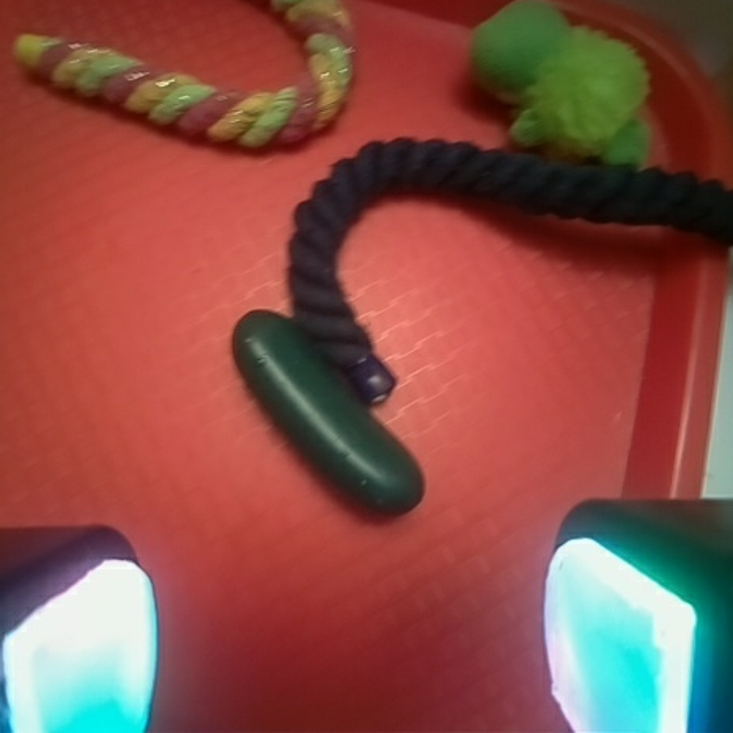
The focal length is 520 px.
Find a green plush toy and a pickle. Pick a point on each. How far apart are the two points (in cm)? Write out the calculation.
Green plush toy: at (565, 81), depth ≈ 16.4 cm
Pickle: at (327, 411), depth ≈ 15.1 cm
Difference in the image plane ≈ 13.2 cm
Depth difference = 16.4 - 15.1 = 1.3 cm
Distance = √(difference in the image plane² + depth difference²) = √(13.2² + 1.3²) = 13.3 cm
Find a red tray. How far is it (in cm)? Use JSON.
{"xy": [40, 338], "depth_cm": 17.0}
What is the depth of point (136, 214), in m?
0.179
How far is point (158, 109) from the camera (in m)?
0.177
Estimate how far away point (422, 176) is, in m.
0.173
